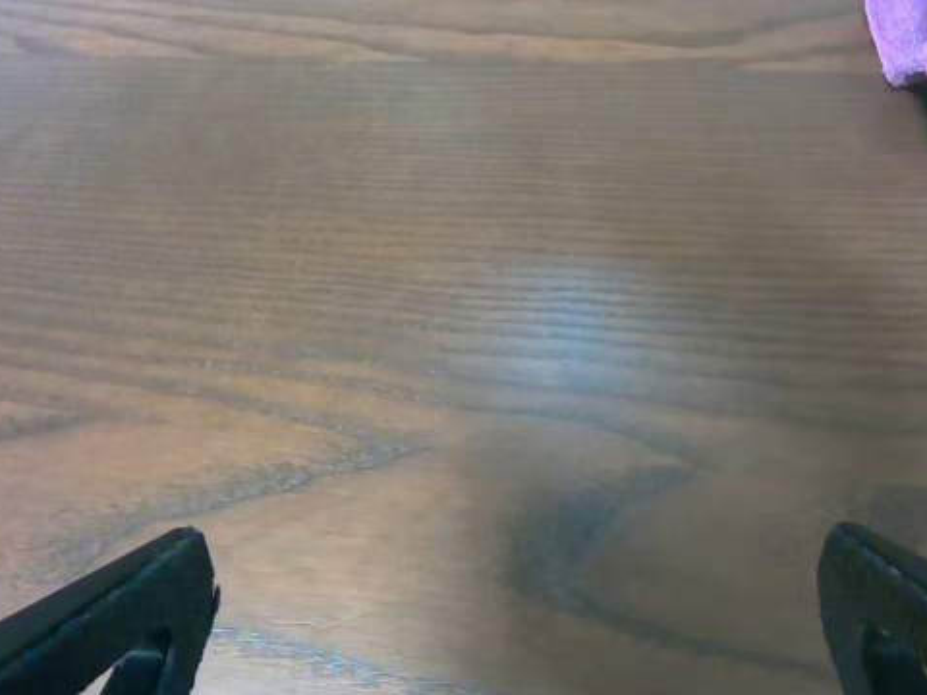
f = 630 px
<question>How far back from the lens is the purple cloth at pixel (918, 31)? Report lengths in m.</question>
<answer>It's roughly 0.259 meters from the lens.</answer>
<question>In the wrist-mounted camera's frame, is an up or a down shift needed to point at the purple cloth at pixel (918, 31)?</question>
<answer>I'd say up.</answer>
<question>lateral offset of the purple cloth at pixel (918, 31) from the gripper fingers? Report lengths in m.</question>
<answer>For the purple cloth at pixel (918, 31): 0.170 meters to the right.</answer>
